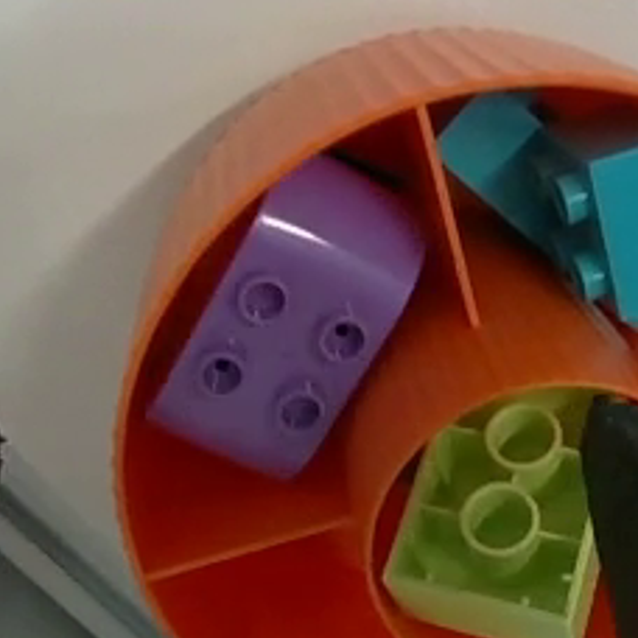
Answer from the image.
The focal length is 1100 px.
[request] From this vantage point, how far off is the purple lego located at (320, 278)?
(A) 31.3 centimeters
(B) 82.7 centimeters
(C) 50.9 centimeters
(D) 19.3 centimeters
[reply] (D)
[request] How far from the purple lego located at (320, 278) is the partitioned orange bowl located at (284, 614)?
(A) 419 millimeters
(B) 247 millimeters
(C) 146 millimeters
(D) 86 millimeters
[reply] (D)
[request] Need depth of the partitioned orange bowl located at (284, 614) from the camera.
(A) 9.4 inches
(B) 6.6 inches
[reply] (A)
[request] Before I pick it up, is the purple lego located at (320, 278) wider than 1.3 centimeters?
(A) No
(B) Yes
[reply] (B)
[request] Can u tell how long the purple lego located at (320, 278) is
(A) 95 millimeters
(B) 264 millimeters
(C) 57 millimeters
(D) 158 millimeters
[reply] (C)
